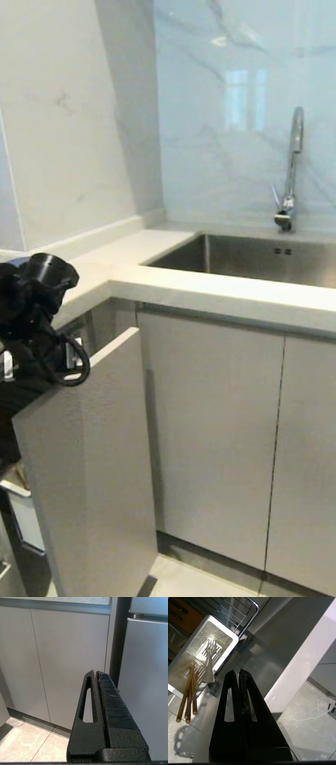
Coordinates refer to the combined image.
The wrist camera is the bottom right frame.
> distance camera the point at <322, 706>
approx. 1010 mm
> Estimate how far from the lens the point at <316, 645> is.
approx. 136 mm
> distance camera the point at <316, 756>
approx. 995 mm
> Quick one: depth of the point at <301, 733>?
approx. 993 mm
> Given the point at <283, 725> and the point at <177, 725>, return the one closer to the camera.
the point at <177, 725>
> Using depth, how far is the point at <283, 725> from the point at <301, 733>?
approx. 128 mm
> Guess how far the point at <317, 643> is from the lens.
approx. 135 mm
